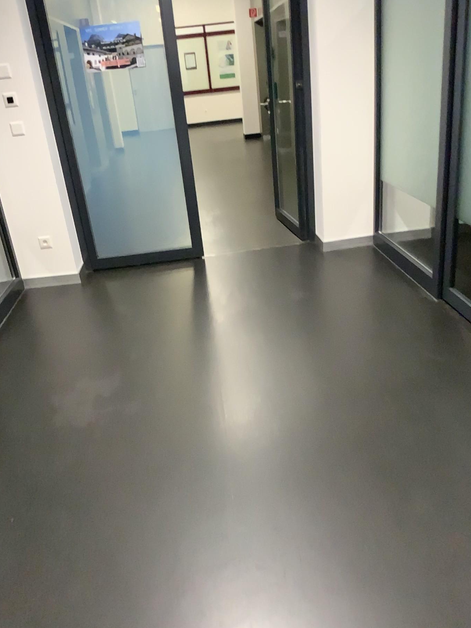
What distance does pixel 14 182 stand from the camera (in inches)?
153

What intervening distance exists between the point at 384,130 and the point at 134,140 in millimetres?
1859

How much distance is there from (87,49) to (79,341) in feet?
6.84

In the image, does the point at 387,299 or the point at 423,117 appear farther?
the point at 423,117

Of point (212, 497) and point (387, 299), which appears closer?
point (212, 497)

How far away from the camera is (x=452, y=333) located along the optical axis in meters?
2.94

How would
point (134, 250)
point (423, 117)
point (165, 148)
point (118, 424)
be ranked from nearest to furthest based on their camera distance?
point (118, 424) < point (423, 117) < point (165, 148) < point (134, 250)

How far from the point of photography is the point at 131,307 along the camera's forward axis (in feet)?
11.9

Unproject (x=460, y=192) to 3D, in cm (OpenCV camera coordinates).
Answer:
(121, -65, 296)

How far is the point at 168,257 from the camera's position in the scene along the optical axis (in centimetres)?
445

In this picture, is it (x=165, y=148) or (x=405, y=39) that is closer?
(x=405, y=39)

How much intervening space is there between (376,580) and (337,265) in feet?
8.74

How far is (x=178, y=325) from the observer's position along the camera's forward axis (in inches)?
130

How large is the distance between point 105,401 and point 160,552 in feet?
3.32

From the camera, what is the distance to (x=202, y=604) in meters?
1.61

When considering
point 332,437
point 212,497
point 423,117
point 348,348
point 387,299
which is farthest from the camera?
point 423,117

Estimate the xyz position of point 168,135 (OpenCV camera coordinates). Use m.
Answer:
(-0.50, -1.34, 4.13)

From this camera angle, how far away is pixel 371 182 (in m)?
4.17

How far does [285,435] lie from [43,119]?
279 cm

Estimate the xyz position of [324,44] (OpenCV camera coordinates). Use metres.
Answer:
(0.61, -1.86, 3.76)

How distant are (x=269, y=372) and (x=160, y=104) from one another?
2.38 meters

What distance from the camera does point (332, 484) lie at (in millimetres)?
1985

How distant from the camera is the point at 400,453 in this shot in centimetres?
210
